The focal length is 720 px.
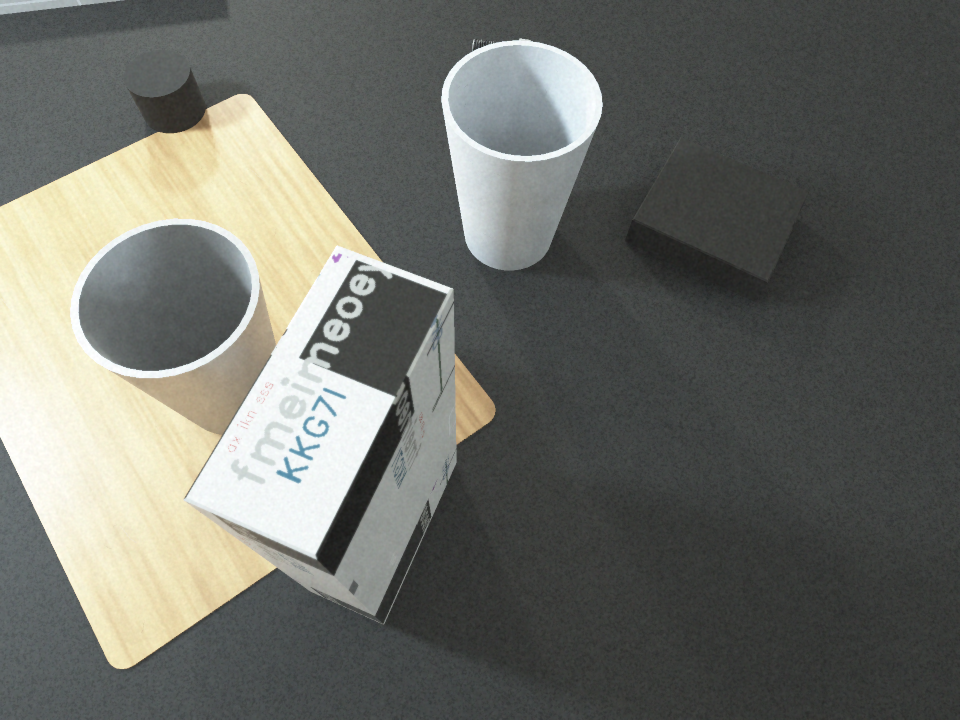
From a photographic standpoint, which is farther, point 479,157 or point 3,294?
point 3,294

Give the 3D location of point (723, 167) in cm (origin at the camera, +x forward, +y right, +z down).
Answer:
(42.0, 14.2, -11.2)

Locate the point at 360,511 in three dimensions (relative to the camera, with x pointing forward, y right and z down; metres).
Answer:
(0.200, -0.033, 0.042)

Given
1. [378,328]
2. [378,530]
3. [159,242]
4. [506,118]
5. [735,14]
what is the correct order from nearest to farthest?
[378,328] → [378,530] → [159,242] → [506,118] → [735,14]

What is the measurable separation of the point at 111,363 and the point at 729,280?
31.1cm

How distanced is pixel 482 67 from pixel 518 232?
0.08 m

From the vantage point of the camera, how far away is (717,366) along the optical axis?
0.39m

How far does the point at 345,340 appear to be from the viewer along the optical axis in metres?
0.20

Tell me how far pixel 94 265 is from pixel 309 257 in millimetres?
134

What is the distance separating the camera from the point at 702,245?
1.299 ft

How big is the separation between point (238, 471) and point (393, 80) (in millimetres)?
359

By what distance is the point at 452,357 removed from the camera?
0.25m

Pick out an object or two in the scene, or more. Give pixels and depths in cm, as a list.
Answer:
- cup (177, 317): 34.7 cm
- box (344, 436): 18.7 cm

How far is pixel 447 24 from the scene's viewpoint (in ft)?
1.63

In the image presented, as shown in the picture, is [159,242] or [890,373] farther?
[890,373]

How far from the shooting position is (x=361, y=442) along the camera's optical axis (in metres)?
0.19

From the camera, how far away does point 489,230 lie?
374mm

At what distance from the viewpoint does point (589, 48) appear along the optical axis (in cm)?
48.9
